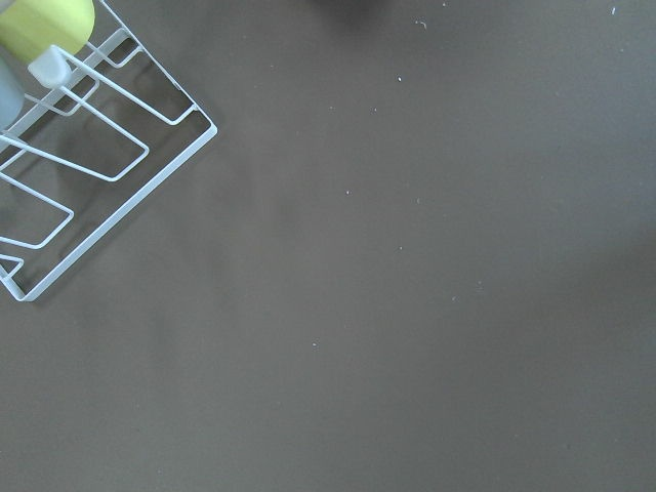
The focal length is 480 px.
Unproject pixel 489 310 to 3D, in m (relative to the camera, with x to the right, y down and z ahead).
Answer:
(0.133, 0.051, 0.395)

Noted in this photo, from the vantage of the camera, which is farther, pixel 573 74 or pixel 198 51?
pixel 198 51

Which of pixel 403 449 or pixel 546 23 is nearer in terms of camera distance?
pixel 403 449

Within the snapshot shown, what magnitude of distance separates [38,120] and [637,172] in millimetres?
535

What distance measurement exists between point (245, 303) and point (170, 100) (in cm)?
19.8

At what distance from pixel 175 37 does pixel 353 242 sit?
0.25 meters

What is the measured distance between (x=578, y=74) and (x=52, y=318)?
1.665ft

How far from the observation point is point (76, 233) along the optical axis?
1.410 ft

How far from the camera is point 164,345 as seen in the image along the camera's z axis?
412 millimetres

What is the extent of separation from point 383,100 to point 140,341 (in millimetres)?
299

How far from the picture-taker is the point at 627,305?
387 millimetres

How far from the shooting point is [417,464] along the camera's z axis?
1.264 feet

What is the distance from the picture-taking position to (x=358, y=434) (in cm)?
39.1

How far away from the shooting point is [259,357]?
0.40m

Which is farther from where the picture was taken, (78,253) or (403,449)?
(78,253)

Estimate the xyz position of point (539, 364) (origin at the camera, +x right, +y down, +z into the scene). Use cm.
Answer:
(17.1, 9.4, 38.7)

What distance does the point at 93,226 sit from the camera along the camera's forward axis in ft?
1.41

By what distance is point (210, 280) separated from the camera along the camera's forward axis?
16.35 inches

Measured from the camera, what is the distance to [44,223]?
43.4 cm

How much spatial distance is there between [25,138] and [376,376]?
0.39 m

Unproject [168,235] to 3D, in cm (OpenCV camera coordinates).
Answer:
(-14.2, -1.2, 42.3)
